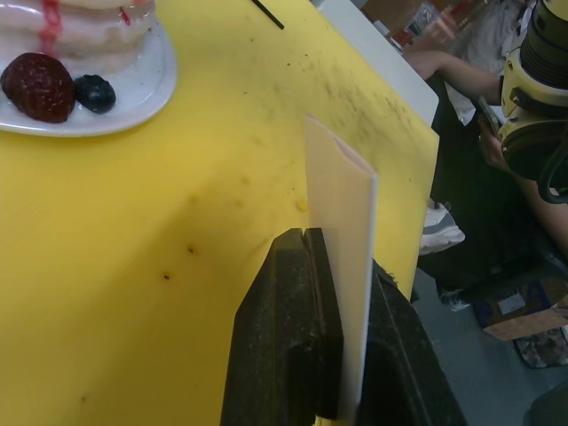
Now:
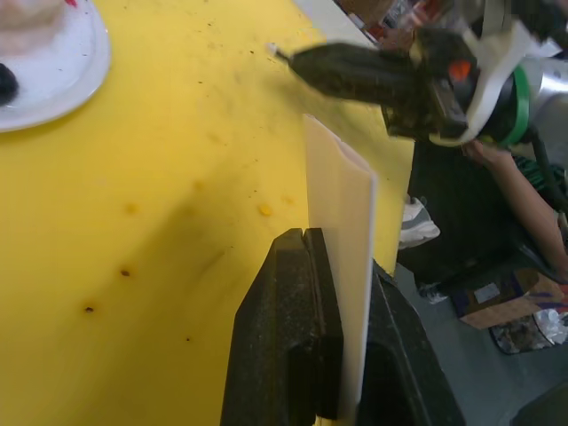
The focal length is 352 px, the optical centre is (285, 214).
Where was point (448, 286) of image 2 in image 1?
[471, 293]
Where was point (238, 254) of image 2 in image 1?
hidden
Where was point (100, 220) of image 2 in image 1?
[173, 206]
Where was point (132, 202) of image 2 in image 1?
[196, 193]
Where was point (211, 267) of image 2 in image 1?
[258, 250]
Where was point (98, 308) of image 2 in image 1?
[175, 275]
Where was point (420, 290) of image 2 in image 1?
[441, 297]
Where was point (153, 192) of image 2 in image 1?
[211, 185]
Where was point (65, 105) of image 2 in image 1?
[145, 112]
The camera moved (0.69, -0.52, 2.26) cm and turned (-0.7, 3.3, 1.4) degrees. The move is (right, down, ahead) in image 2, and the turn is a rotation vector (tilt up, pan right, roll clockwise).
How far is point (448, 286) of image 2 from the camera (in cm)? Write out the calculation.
Same point in image 1: (471, 293)
Lens distortion: small
With the camera's turn undone = (471, 293) rotated by (0.7, -3.3, -1.4) degrees = (447, 282)
Shift in y = 282 − 286 = -4 px, too small to triangulate
Depth by eye ≈ 94.9 cm
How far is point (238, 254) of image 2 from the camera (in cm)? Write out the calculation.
Same point in image 1: hidden, so can't triangulate
Depth by eye ≈ 13.8 cm
